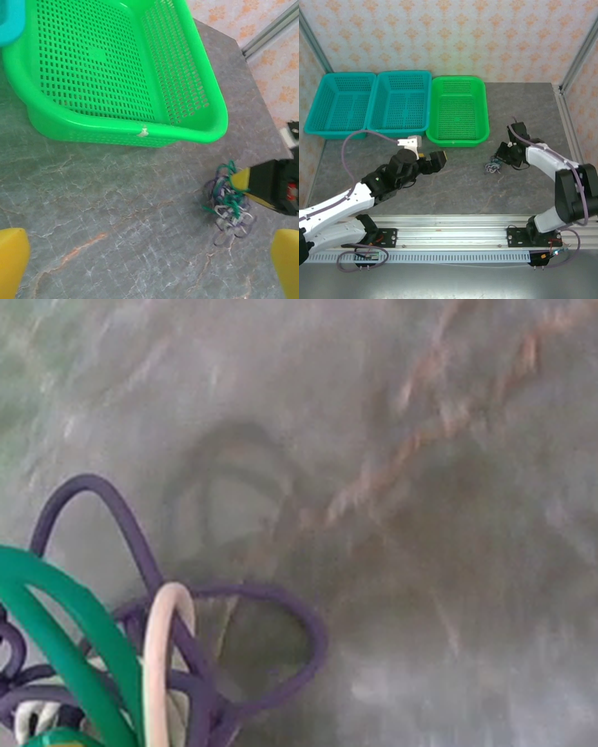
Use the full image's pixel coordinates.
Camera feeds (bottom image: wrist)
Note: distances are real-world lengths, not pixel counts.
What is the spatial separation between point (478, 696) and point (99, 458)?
0.06 metres

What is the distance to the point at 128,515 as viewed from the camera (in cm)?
12.6

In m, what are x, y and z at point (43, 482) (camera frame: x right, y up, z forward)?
(-0.039, 0.006, 0.128)

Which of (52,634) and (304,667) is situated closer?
(52,634)

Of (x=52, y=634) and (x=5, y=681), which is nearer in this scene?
(x=52, y=634)

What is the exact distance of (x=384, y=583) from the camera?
0.12 metres

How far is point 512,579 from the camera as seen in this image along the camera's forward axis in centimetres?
11.7

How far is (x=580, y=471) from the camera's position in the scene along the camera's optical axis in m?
0.11

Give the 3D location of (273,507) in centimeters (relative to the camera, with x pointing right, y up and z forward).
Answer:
(-0.4, 0.2, 12.2)

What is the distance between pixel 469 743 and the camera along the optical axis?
12.3 cm

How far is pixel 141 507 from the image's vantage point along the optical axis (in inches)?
4.95

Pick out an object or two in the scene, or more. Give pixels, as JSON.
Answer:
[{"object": "cables", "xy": [108, 641]}]

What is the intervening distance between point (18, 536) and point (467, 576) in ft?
0.22

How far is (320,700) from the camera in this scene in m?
0.13

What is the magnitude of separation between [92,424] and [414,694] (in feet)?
0.19

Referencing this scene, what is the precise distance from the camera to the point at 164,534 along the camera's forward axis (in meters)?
0.13

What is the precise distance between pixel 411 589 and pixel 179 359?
4.5 centimetres

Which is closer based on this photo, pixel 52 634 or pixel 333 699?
pixel 52 634
